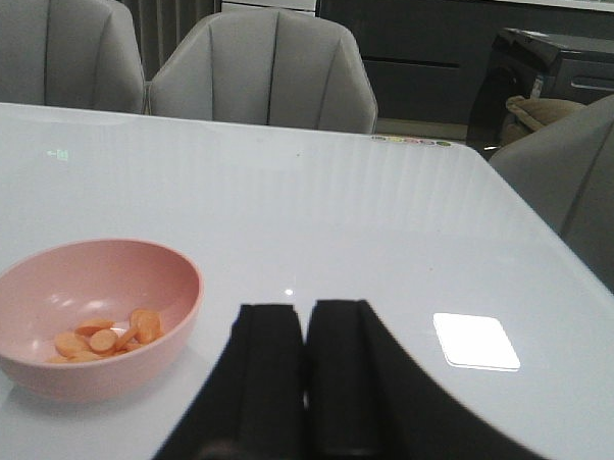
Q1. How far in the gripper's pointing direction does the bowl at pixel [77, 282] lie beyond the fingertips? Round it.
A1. approximately 9 in

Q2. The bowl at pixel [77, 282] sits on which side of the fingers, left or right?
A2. left

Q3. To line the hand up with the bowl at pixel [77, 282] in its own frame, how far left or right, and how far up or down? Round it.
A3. left: 6 in / down: 4 in

